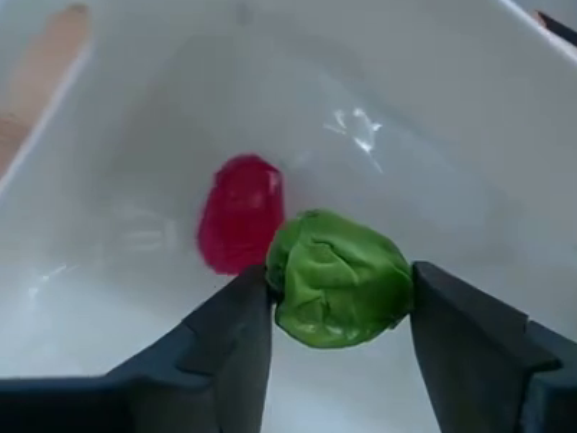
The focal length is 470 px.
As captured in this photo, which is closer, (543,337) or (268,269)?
(543,337)

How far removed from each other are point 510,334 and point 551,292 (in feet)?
0.357

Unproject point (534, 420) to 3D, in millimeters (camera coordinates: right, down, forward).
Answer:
(31, 26, 59)

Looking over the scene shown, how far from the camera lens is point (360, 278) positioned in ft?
0.311

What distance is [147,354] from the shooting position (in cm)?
6.5

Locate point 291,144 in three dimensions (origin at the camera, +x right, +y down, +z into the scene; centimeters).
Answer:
(0.1, -2.4, 15.2)

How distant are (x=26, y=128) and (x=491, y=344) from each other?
0.466 feet

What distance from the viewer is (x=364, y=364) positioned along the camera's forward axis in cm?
16.6

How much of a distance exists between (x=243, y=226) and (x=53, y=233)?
0.202 feet

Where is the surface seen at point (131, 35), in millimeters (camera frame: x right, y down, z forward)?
(-49, -57, 146)

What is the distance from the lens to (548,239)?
0.158 metres

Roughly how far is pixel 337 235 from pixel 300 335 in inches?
0.87

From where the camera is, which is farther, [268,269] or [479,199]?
[479,199]

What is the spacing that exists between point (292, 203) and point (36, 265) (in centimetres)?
8.2

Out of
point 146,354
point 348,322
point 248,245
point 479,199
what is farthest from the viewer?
point 479,199

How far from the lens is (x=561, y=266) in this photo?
15.9 centimetres

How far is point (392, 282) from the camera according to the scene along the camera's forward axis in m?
0.097

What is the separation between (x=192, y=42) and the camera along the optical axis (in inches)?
5.74

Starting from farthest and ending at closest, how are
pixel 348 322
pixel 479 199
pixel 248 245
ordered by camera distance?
pixel 479 199 → pixel 248 245 → pixel 348 322

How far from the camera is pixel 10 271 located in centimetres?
14.8

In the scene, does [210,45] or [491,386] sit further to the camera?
[210,45]

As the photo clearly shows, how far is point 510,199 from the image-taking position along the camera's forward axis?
0.156 m

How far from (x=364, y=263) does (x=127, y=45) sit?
10.4 cm
